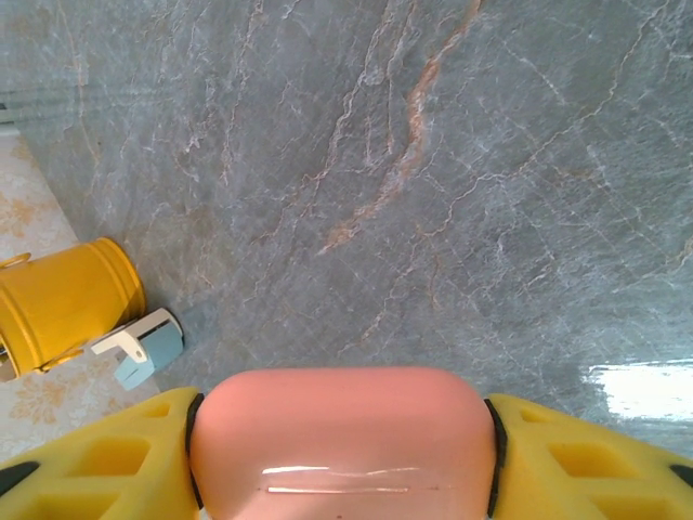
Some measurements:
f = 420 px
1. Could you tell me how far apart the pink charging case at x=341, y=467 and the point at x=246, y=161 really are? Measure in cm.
Somewhere around 21.2 cm.
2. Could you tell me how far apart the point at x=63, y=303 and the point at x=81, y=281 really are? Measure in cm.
Somewhere around 2.5 cm.
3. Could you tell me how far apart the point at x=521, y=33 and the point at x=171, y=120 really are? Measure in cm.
Somewhere around 22.8 cm.
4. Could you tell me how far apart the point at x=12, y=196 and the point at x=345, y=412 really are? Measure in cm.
Somewhere around 60.9 cm.
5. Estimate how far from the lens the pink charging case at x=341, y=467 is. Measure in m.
Roughly 0.072 m.
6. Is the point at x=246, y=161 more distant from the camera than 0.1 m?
yes
